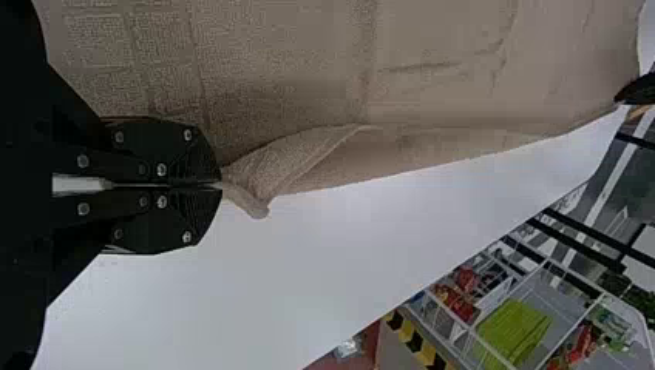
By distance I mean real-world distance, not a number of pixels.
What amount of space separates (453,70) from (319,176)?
209mm

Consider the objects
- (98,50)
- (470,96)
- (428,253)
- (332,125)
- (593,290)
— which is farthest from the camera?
(593,290)

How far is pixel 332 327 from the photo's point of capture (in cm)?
46.4

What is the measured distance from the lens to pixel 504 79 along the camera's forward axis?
17.77 inches

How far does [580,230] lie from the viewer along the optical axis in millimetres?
2027

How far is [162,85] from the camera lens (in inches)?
9.51

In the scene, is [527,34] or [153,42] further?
[527,34]

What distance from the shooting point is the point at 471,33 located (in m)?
0.38

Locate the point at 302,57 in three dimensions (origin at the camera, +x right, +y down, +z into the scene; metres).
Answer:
(-0.026, -0.108, 0.286)

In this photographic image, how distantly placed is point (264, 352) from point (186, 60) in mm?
336

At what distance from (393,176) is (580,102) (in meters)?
0.43

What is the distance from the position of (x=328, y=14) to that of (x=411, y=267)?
388 millimetres

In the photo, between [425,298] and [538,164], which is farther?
[425,298]

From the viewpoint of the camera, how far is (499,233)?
674 mm

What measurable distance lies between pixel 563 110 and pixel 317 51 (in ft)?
1.65

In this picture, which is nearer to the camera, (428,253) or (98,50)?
(98,50)

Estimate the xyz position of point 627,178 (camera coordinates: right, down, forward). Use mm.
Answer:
(4730, -89, 5320)

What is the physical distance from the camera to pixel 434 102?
0.40 meters

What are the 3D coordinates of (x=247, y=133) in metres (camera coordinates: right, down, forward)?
(-0.074, -0.044, 0.292)

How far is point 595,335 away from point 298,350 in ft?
5.94

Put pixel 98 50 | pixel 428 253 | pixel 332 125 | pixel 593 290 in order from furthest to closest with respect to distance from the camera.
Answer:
1. pixel 593 290
2. pixel 428 253
3. pixel 332 125
4. pixel 98 50

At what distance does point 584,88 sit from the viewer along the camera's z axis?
575mm

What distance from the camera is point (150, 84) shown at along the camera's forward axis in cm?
23.7
